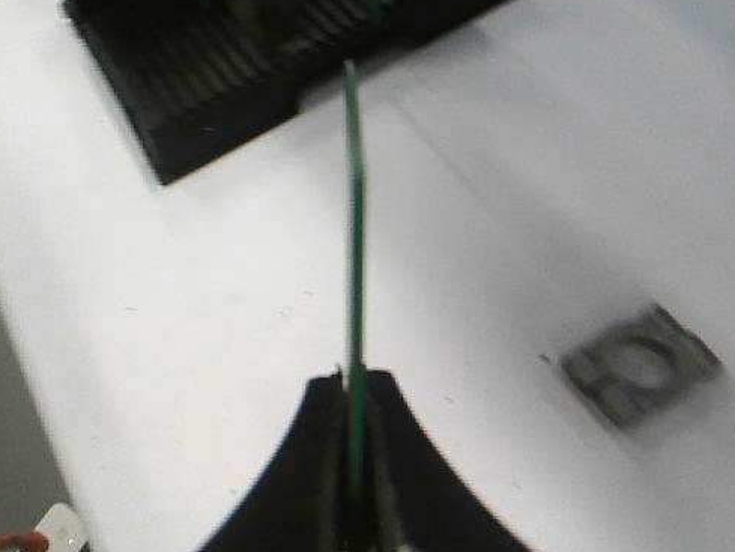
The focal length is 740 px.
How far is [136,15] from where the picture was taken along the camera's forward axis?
47.4 cm

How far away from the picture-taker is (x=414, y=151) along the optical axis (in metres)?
0.42

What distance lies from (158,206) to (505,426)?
226 mm

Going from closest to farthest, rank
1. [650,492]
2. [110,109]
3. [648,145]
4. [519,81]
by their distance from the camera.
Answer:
[650,492]
[648,145]
[519,81]
[110,109]

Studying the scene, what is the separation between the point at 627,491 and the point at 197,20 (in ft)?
1.17

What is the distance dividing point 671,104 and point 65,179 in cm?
35.2

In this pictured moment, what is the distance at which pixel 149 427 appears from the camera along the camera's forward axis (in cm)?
35.3

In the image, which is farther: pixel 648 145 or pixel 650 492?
pixel 648 145

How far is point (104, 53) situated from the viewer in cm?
45.6

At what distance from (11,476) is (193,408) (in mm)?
1022

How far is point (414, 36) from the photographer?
0.46 m

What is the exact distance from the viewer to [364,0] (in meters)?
0.43

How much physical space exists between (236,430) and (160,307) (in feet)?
0.27

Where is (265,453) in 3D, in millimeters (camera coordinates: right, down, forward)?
(-46, 80, 341)

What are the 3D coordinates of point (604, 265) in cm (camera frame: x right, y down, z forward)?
(11.6, -0.5, 36.8)

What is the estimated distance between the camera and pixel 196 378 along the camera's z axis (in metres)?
0.36

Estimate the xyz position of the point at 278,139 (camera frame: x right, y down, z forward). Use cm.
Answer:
(-5.3, -8.2, 43.6)

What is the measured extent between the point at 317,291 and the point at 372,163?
8.6 cm

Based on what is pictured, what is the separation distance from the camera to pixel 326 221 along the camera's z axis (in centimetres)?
40.1

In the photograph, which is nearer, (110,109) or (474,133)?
(474,133)

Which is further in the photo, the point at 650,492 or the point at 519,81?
the point at 519,81

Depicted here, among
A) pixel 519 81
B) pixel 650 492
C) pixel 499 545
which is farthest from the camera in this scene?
pixel 519 81

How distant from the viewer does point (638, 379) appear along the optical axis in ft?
1.09
